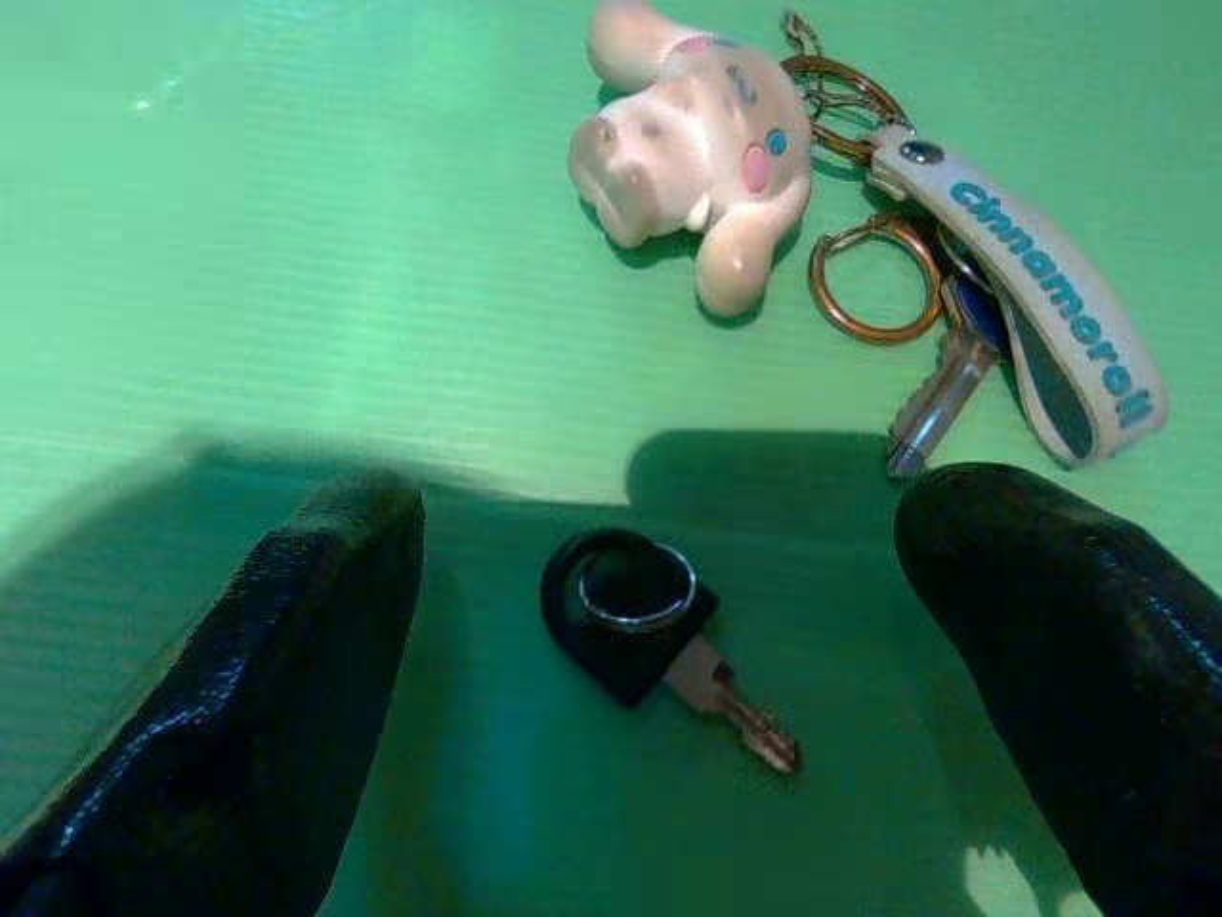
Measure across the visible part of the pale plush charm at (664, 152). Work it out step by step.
Physical span: about 3.7 cm
Endpoints: (586, 120), (804, 211)
Apparent span = sqrt((804 - 586)^2 + (211 - 120)^2) = 236 px
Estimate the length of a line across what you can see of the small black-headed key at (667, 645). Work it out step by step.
Physical span: about 4.3 cm
Endpoints: (566, 544), (794, 772)
Apparent span = sqrt((794 - 566)^2 + (772 - 544)^2) = 322 px
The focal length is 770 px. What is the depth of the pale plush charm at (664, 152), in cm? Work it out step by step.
Depth = focal length * physical span / apparent span = 770 * 3.7 / 236 = 12.1 cm
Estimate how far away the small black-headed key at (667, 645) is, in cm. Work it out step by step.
Depth = focal length * physical span / apparent span = 770 * 4.3 / 322 = 10.3 cm
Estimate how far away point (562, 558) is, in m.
0.109
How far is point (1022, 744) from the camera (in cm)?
8.0
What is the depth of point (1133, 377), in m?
0.108
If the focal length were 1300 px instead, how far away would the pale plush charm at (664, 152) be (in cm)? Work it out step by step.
Depth = focal length * physical span / apparent span = 1300 * 3.7 / 236 = 20.4 cm
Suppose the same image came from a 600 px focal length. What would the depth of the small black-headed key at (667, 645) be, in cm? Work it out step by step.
Depth = focal length * physical span / apparent span = 600 * 4.3 / 322 = 8.0 cm
